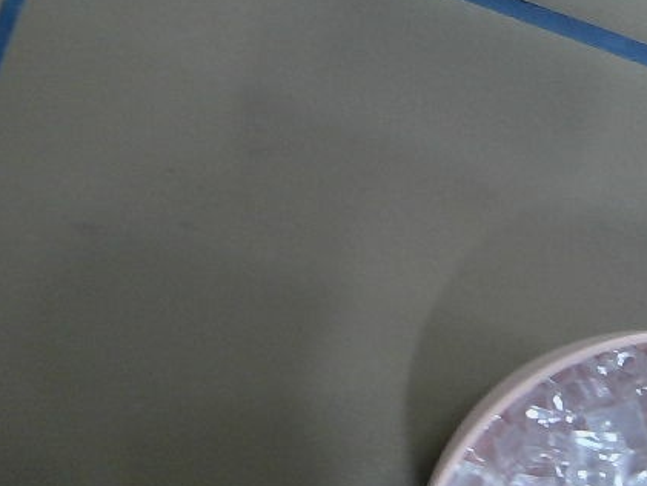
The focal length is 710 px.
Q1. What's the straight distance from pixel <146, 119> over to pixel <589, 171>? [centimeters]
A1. 22.0 centimeters

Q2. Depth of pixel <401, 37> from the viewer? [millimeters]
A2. 344 millimeters

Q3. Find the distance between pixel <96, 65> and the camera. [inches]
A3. 13.9 inches

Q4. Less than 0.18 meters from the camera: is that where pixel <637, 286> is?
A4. no

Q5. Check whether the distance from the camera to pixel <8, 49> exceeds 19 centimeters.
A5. yes

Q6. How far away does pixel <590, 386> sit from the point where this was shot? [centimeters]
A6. 30.7 centimeters

